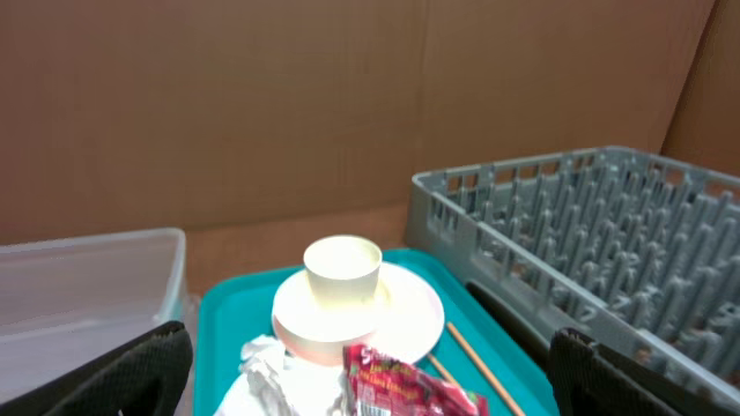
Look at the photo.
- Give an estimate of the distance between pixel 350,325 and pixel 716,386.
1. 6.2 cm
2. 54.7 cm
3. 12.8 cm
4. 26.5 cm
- 4. 26.5 cm
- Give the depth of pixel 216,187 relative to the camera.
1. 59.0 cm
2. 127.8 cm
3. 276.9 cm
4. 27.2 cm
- 1. 59.0 cm
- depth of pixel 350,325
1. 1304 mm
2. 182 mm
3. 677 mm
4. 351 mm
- 4. 351 mm
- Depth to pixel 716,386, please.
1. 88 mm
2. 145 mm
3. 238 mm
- 3. 238 mm
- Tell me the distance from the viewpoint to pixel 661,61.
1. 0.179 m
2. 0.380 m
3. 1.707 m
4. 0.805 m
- 4. 0.805 m
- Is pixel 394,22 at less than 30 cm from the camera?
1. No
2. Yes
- 1. No
